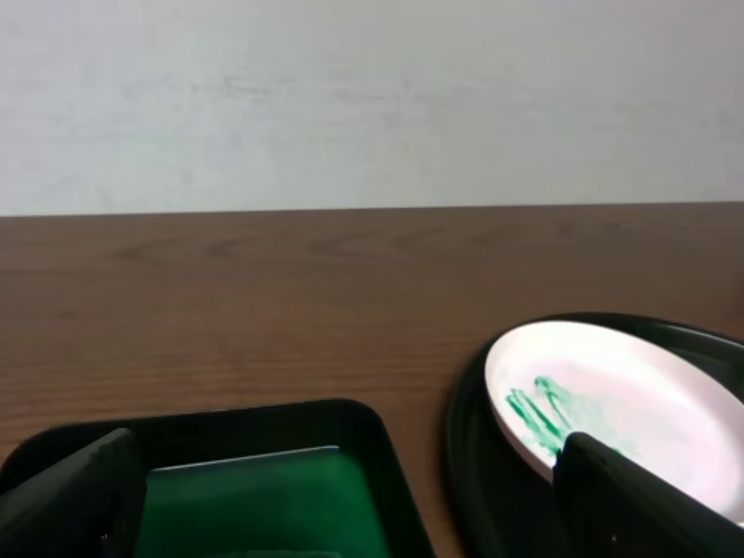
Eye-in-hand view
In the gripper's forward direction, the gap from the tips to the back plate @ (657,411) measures 8.4 in.
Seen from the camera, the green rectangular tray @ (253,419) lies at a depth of 11.4 in.
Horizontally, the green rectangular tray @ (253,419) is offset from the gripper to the left.
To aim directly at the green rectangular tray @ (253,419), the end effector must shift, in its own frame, down.
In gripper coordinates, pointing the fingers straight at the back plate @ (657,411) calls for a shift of 8.8 in to the right and 6.8 in down.
